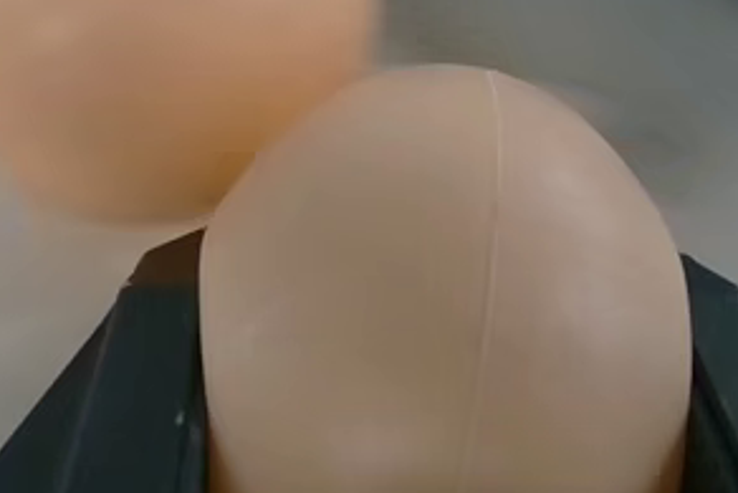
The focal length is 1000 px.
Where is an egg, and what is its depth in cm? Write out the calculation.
Position in the image: (446, 312)
Endpoints: (207, 394), (692, 368)
Apparent span = √((692 − 207)² + (394 − 368)²) = 486 px
True span ≈ 3.4 cm
Depth = focal length × true span ÷ apparent span = 1000 × 3.4 ÷ 486 = 7.0 cm
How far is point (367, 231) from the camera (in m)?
0.069
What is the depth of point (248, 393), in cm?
6.7
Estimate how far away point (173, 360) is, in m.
0.072
